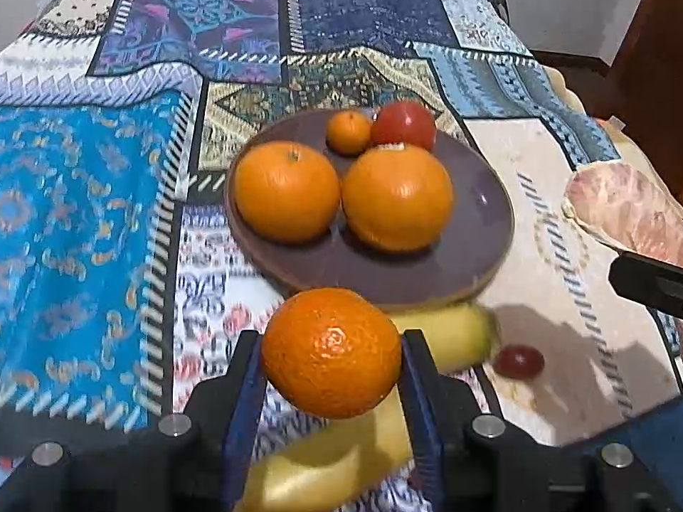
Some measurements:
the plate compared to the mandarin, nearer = mandarin
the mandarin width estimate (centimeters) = 3.5
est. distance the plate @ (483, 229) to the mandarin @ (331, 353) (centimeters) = 21.1
